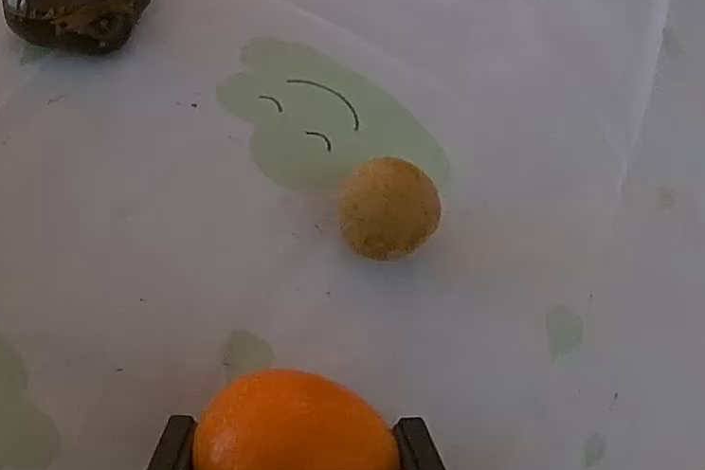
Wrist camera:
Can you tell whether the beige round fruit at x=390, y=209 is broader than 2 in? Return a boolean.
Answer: false
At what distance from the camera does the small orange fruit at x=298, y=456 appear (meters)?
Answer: 0.10 m
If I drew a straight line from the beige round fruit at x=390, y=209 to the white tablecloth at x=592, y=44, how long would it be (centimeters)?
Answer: 11 cm
